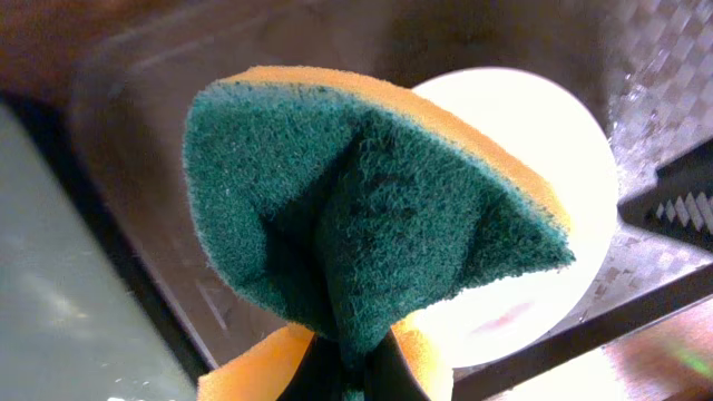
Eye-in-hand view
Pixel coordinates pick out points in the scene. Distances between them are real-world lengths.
The distance of the spot at pixel [515, 71] from the spot at pixel [504, 81] is about 0.9 cm.
The spot at pixel [569, 79] lies at roughly 21.8 cm from the camera.
Of the spot at pixel [116, 125] and the spot at pixel [314, 133], the one in front from the camera's view is the spot at pixel [314, 133].
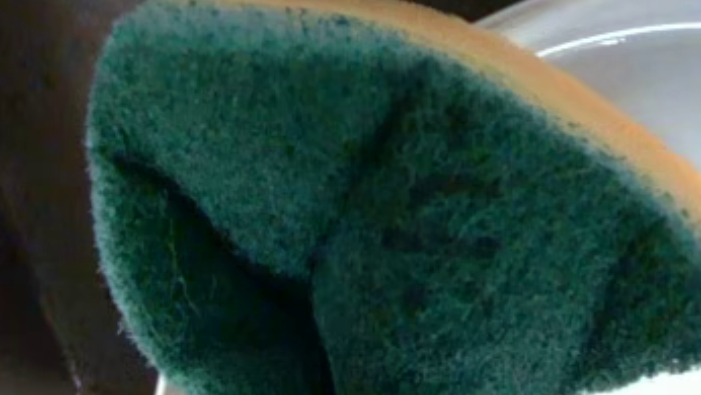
The distance of the spot at pixel [355, 331] from the spot at pixel [189, 156] is about 2.7 cm.
The spot at pixel [598, 25] lies at roughly 10.3 cm from the camera.
Of the spot at pixel [189, 156] and the spot at pixel [649, 17], the one in front from the camera's view is the spot at pixel [189, 156].
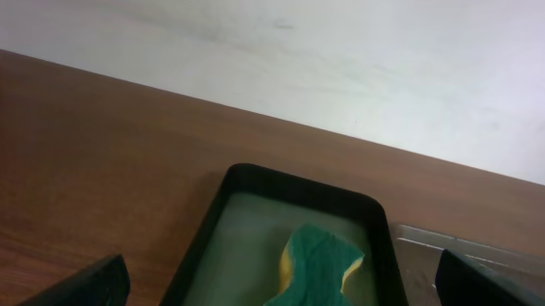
The distance of the spot at pixel [117, 165] from the spot at pixel [172, 298] is about 22.4 cm.
The spot at pixel [284, 11] lies at roughly 53.8 cm from the camera.
Of the spot at pixel [117, 165] and the spot at pixel [172, 298], the one in front from the camera's view is the spot at pixel [172, 298].
